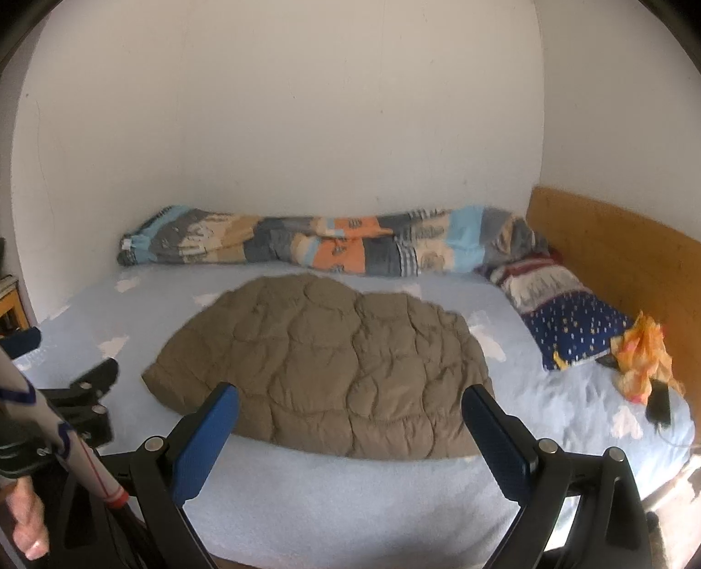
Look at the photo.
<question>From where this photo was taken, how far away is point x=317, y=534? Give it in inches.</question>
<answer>8.6 inches.</answer>
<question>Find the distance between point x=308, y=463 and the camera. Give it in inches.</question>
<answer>Its depth is about 12.1 inches.</answer>
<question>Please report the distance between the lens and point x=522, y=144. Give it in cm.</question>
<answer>Looks like 114.1 centimeters.</answer>
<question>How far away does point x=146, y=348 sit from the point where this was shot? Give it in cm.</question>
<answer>Depth: 48.3 centimeters.</answer>
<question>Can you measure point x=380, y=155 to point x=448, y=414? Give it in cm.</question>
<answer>They're about 122.1 centimeters apart.</answer>
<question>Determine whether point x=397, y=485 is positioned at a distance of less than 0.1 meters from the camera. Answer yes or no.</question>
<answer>no</answer>
